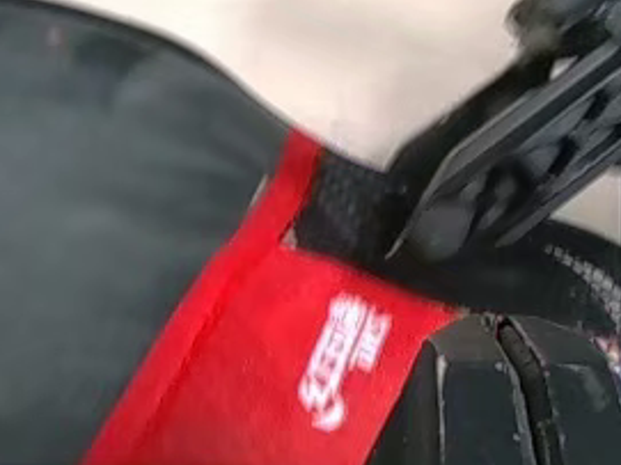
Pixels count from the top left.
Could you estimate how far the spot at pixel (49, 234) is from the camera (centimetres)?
Approx. 24.3 centimetres
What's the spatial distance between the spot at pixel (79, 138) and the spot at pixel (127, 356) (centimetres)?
Approx. 7.7 centimetres
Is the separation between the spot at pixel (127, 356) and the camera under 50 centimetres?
Yes
